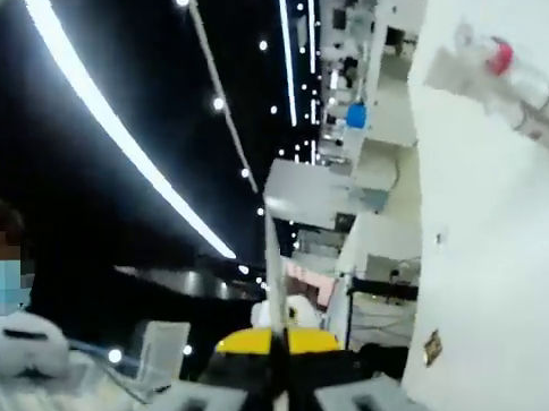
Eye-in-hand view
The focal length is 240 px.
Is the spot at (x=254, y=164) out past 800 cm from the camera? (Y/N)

N.

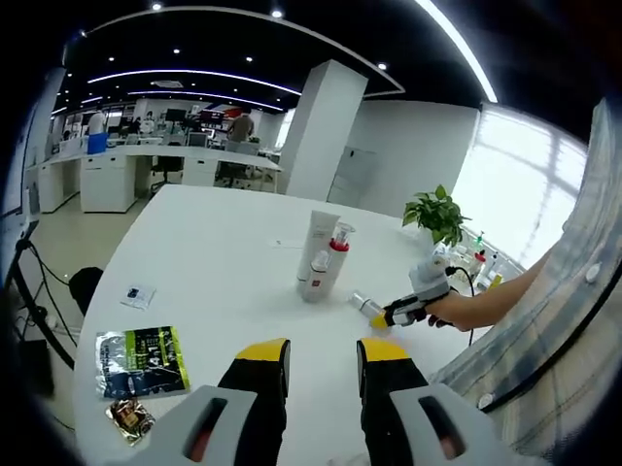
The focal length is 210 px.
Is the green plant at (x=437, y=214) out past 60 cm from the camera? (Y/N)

Y.

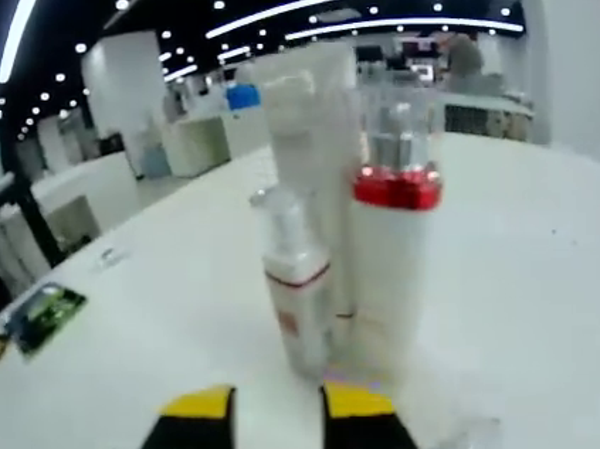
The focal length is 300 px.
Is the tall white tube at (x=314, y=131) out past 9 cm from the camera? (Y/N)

Y.

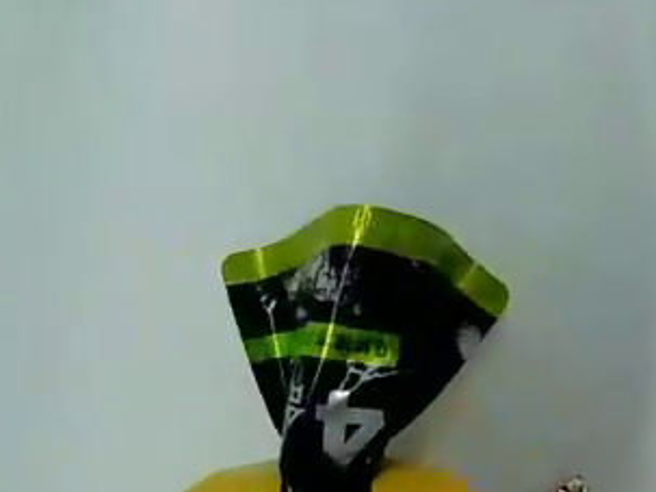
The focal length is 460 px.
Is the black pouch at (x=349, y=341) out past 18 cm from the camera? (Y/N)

N.

